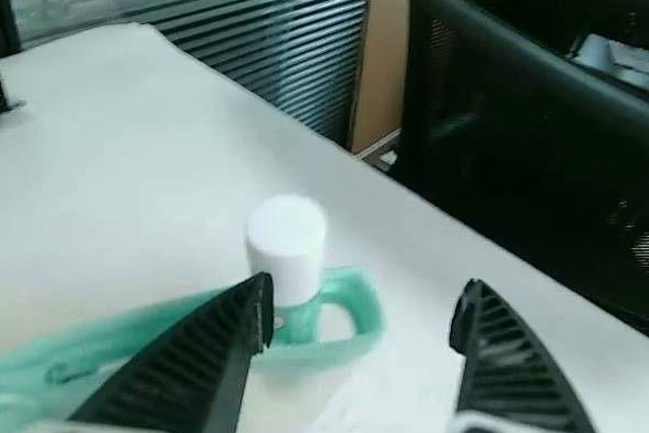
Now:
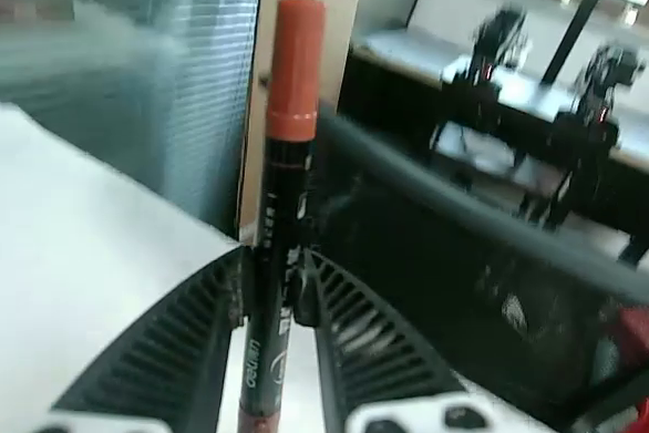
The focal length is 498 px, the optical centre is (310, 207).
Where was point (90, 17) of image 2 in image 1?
out of view
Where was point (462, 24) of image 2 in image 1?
out of view
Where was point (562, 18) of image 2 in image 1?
out of view
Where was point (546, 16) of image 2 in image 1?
out of view
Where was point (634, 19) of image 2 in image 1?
out of view
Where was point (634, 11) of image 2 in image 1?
out of view
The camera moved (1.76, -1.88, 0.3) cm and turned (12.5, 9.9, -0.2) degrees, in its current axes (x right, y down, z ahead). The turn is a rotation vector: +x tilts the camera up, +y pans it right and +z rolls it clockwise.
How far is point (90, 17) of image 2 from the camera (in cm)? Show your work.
Match in image 1: out of view, so can't triangulate
Depth ≈ 78.9 cm
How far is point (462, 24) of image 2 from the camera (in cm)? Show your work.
Match in image 1: out of view, so can't triangulate
Depth ≈ 187.1 cm
